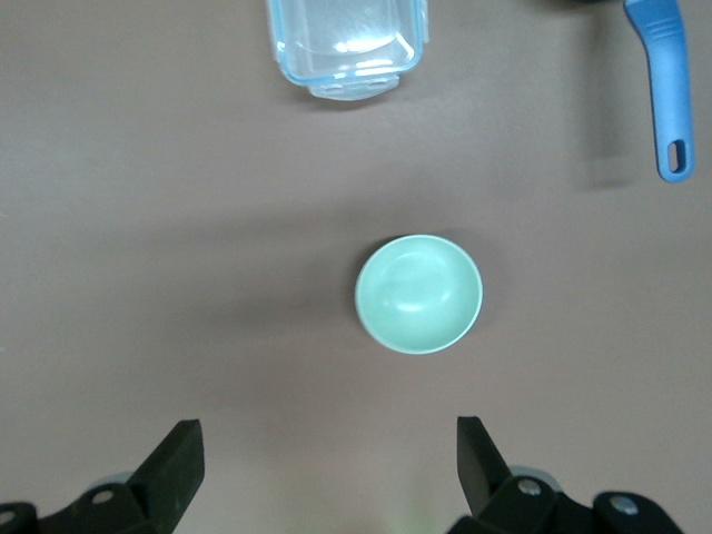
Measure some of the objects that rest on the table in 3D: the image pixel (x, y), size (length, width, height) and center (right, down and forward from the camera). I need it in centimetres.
mint green bowl: [421, 294], [13.8, 13.1, 3.4], [7.1, 3.1, 50.0] cm

